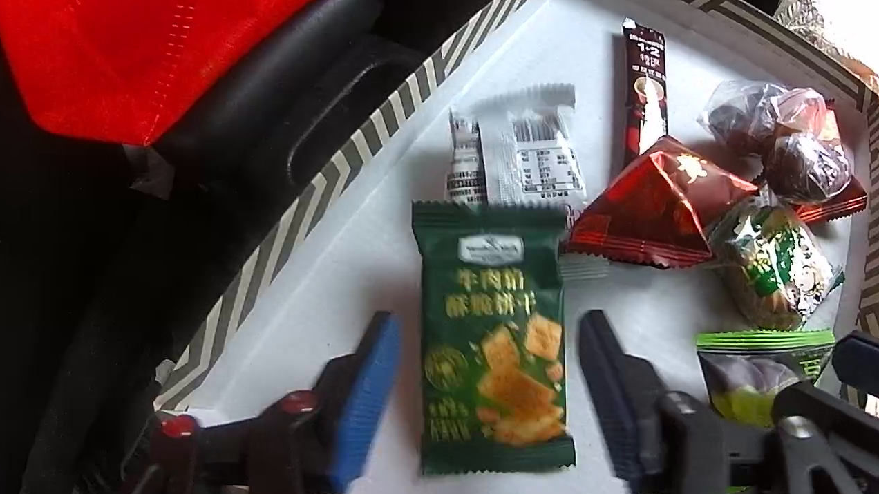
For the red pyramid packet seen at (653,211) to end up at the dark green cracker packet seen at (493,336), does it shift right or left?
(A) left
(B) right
(A)
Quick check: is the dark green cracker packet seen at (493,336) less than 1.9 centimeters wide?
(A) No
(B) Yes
(A)
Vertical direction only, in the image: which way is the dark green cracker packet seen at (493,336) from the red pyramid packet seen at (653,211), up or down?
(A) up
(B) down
(B)
